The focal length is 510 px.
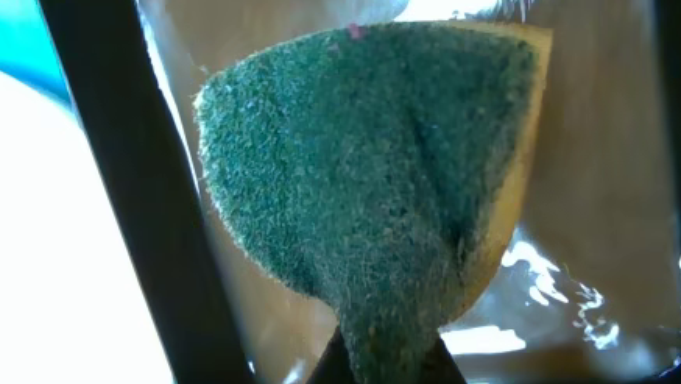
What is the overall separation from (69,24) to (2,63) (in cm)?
6.6

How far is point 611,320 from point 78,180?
21.5 cm

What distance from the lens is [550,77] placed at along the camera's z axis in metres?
0.158

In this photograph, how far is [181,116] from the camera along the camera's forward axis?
0.197 metres

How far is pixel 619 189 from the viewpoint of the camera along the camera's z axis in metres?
0.164

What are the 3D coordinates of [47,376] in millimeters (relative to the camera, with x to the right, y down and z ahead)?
(-139, 87, 259)

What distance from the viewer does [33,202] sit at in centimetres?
22.7

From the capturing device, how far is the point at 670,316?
6.79 inches

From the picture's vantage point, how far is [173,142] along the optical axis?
19.5 cm

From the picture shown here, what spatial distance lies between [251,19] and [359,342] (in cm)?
13.9

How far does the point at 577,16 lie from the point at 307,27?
0.294ft

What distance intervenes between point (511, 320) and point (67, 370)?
206mm

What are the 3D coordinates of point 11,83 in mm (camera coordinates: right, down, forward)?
(-130, -43, 209)

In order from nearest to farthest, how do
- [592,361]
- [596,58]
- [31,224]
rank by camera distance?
[596,58] → [592,361] → [31,224]

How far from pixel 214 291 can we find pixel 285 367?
1.79 inches

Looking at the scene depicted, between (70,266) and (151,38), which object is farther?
(70,266)

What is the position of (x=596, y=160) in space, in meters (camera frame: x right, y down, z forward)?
(0.086, -0.011, 0.163)

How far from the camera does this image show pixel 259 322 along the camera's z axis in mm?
218

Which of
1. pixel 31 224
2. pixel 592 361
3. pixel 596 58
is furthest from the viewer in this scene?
pixel 31 224

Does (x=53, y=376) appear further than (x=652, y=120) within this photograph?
Yes

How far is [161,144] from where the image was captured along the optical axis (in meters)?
0.191

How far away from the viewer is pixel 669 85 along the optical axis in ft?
0.488

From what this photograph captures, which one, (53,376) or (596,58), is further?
(53,376)
